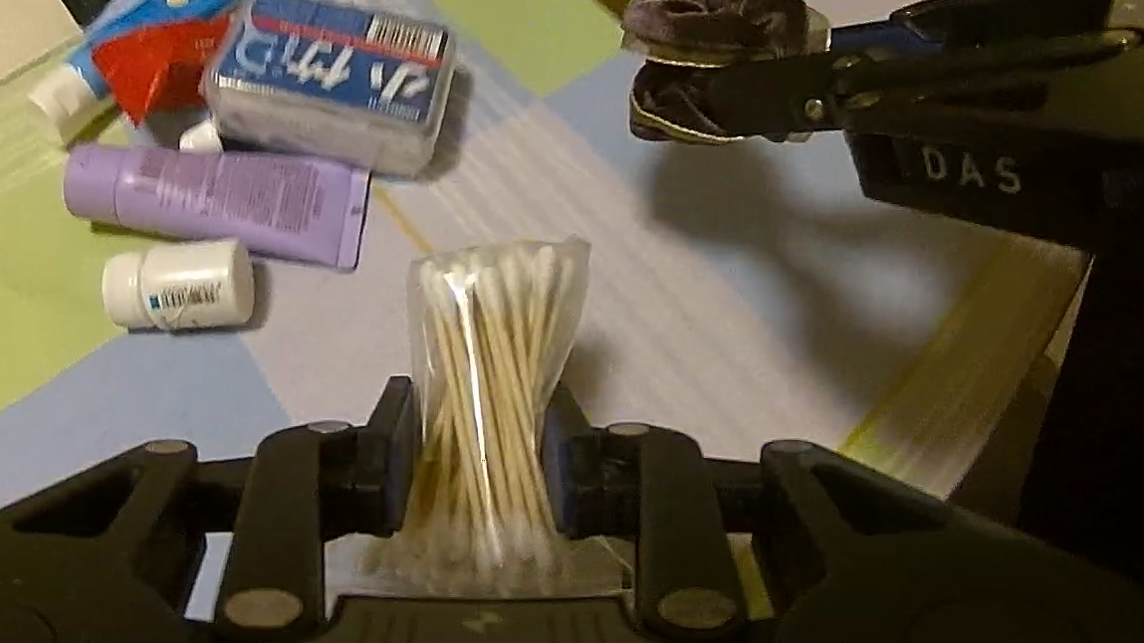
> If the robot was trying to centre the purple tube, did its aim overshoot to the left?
No
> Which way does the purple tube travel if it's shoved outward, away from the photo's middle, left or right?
Left
